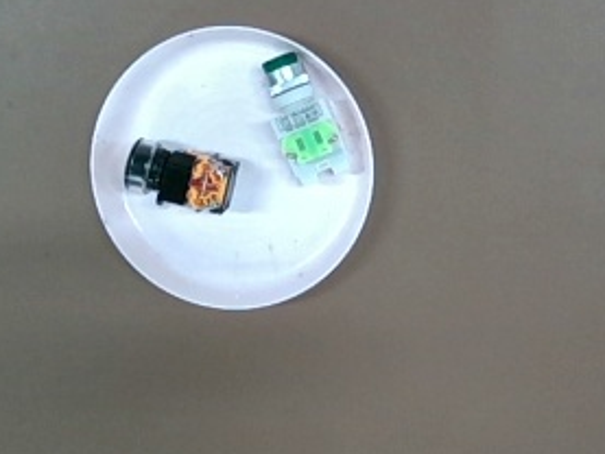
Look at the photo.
> Distance from camera to point (x=73, y=230): does it exceed 30 cm?
Yes.
> Please compute the straight-line distance between point (x=160, y=70) and point (x=289, y=424). (Unit: centimetres)
About 25.6 cm.
> please estimate depth for point (x=289, y=424)
(Unit: centimetres)
About 59.9 cm.
> Give the depth of point (x=158, y=350) relative to the camera. (Unit: centimetres)
About 60.3 cm.
> How far back from the lens is point (x=333, y=313)? (Unit: centimetres)
About 58.1 cm.
> How long would a straight line from point (x=40, y=199) to point (x=333, y=313) be? (Unit: centimetres)
About 21.4 cm.
> What is the distance between the camera and point (x=160, y=70)? (Unit: centimetres)
About 55.8 cm.
> Give me the depth of point (x=40, y=199). (Unit: centimetres)
About 59.5 cm.
